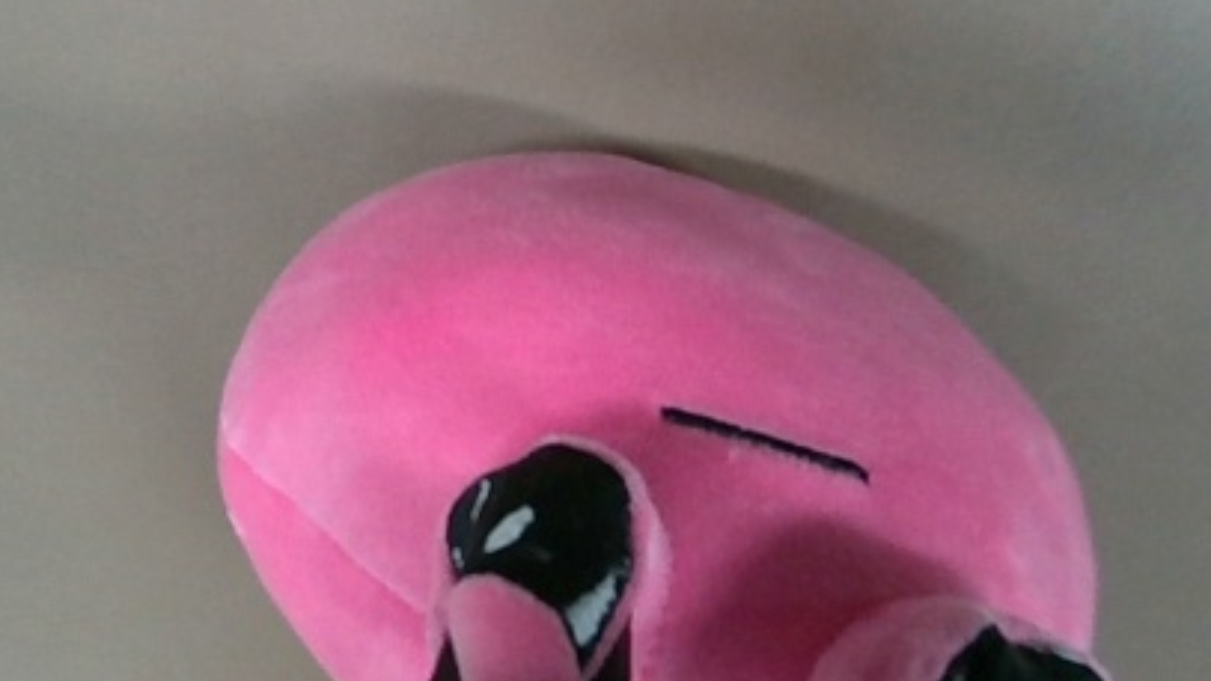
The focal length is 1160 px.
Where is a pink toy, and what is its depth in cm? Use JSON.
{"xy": [819, 501], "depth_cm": 18.4}
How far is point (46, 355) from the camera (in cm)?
31.9
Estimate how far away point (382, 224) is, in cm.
21.0
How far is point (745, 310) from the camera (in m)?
0.198
